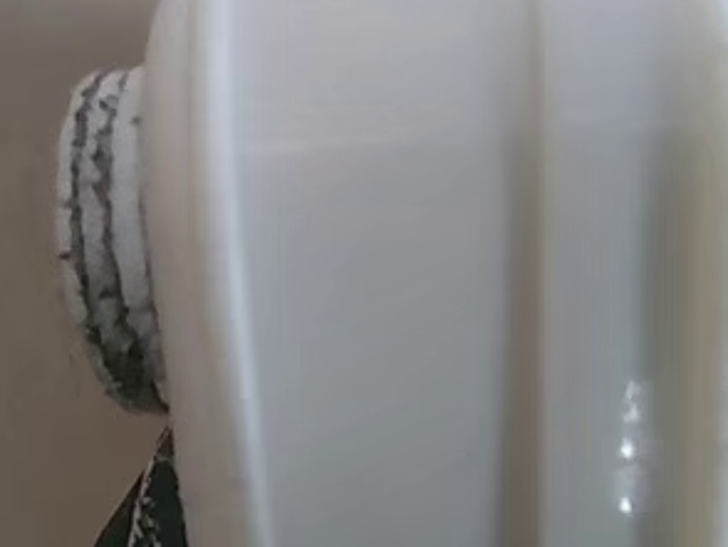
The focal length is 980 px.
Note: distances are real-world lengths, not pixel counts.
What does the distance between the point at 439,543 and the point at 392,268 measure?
1.6 centimetres

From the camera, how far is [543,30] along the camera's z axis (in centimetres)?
5.9

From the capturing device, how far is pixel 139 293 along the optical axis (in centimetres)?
6.3

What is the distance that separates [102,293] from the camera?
6.4 cm

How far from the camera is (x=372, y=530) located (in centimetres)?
5.5

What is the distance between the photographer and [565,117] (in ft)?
0.187

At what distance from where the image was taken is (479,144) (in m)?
0.057

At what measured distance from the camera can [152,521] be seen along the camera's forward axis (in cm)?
7.2

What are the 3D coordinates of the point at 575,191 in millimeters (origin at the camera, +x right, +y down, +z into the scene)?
(12, -5, 57)

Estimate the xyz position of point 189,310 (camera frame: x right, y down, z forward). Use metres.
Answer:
(-0.010, 0.002, 0.057)

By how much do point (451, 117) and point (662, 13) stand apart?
0.014 meters

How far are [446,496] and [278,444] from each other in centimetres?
1.0

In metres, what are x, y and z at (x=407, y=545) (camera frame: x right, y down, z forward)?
(0.002, 0.016, 0.055)

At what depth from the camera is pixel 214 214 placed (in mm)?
57

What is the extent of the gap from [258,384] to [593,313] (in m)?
0.020

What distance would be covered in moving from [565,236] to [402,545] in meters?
0.020

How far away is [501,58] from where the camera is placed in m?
0.059
